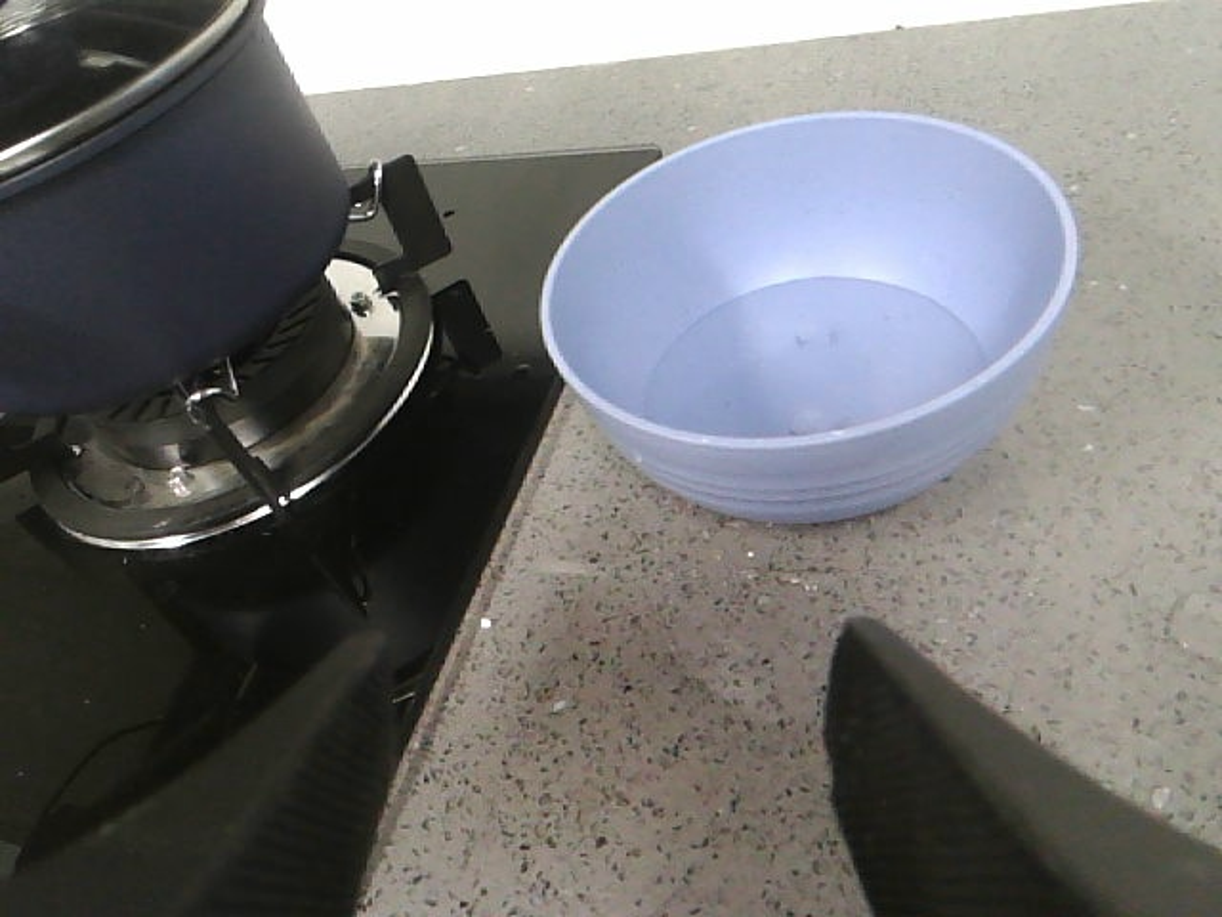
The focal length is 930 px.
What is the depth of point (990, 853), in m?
0.073
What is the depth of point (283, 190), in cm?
30.9
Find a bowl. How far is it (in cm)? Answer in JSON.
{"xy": [812, 318], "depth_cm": 33.0}
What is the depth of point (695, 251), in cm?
32.1
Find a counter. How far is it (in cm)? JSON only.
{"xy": [764, 631], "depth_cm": 26.8}
